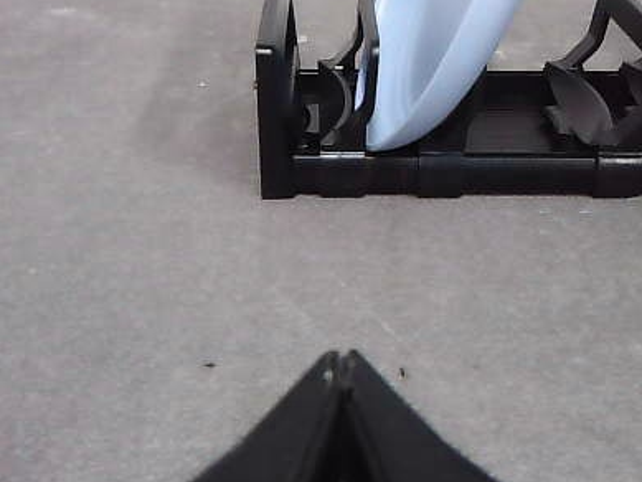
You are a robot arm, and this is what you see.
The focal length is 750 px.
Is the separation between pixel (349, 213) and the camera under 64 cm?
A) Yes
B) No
A) Yes
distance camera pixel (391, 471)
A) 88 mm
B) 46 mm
A) 88 mm
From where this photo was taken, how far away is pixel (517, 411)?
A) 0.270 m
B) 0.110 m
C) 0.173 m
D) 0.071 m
A) 0.270 m
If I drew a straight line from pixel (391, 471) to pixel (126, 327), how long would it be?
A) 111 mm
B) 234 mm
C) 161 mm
B) 234 mm
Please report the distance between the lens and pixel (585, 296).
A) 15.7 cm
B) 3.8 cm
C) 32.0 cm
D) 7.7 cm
C) 32.0 cm
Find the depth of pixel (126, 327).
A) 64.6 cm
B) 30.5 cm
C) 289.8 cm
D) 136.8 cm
B) 30.5 cm
